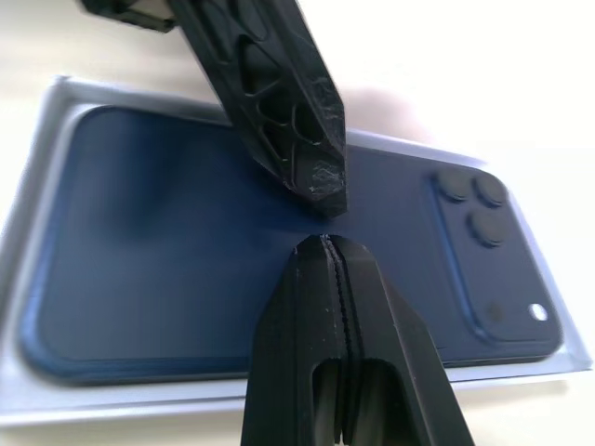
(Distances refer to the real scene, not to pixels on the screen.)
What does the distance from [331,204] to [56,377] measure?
0.240ft

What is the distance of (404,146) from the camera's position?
139mm

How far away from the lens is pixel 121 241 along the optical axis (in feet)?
0.28

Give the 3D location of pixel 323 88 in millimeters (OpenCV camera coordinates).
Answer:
(7, -32, 87)

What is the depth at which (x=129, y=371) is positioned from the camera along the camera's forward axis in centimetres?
7.3

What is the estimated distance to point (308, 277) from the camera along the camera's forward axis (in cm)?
7.1

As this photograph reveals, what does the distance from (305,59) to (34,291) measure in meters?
0.08

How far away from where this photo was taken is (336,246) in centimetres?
8.1

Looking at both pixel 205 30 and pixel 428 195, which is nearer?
pixel 205 30

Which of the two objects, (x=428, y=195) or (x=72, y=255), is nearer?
(x=72, y=255)

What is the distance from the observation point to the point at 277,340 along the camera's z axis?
2.37 inches

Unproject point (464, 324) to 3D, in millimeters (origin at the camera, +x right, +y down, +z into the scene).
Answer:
(50, 30, 107)

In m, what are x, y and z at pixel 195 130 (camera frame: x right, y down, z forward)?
(-0.027, -0.026, 0.103)

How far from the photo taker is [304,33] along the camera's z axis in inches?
3.16

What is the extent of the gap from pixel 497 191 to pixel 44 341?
0.15 m

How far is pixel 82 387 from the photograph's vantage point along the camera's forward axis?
0.234 ft

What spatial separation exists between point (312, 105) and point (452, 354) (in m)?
0.08

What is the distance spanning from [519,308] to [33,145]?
0.489 feet

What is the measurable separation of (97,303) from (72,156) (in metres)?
0.04

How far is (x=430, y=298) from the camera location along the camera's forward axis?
10.7 cm

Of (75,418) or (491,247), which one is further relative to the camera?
(491,247)
